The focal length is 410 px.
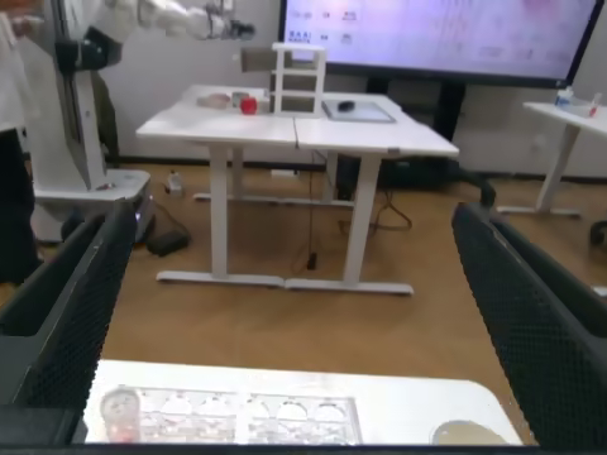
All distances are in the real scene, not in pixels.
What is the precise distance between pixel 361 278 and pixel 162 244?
1.014 metres

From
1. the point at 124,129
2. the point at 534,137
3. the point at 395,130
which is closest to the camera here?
the point at 395,130

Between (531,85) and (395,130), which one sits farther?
(531,85)

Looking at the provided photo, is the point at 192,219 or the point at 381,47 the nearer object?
the point at 192,219

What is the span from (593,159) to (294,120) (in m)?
3.022

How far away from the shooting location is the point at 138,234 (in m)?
2.075

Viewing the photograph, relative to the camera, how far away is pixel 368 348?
1610 mm

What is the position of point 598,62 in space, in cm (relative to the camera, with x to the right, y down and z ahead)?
(210.3, -118.2, 314.5)

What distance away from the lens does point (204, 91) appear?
7.506ft

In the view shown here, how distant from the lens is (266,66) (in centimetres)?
179.3

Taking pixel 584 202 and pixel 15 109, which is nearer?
pixel 15 109

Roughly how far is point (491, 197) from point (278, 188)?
1.449 m

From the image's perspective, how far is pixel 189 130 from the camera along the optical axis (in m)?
1.534

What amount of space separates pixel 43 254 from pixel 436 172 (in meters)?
2.604

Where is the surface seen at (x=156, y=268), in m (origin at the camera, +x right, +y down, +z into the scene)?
(-0.720, 0.201, 1.941)

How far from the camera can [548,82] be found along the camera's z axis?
2840 millimetres

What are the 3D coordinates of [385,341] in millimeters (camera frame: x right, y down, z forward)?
(317, 452, 1650)

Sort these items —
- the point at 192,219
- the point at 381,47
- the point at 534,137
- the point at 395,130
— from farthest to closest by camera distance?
the point at 534,137 → the point at 381,47 → the point at 192,219 → the point at 395,130

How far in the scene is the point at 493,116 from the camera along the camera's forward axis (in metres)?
3.295

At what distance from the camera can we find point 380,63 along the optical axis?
272.7 centimetres

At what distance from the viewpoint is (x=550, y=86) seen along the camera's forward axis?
2.847 m

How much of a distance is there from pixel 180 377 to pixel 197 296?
1328 millimetres

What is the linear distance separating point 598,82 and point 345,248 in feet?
8.001
